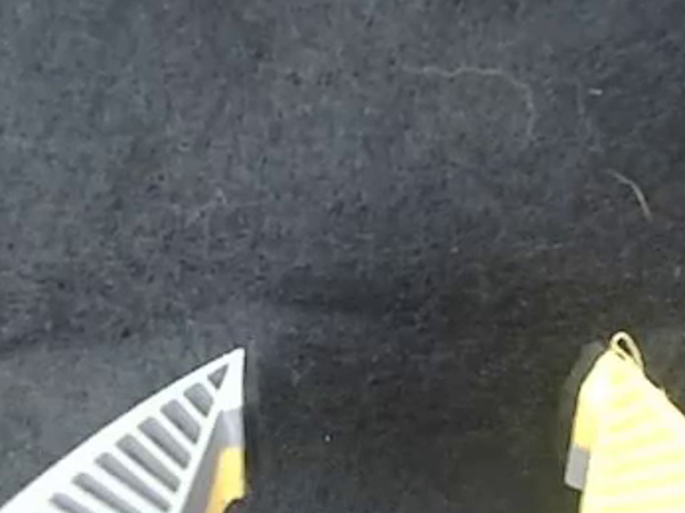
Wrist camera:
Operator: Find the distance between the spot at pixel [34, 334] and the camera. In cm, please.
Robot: about 13.0 centimeters
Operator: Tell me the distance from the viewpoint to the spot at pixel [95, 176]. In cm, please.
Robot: about 12.1 centimeters
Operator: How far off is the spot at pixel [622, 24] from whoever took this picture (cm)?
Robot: about 11.3 centimeters
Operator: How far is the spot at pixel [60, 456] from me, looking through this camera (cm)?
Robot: about 13.6 centimeters
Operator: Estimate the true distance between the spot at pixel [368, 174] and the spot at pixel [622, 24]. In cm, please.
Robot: about 3.7 centimeters
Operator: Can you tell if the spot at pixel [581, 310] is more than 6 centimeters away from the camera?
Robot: yes
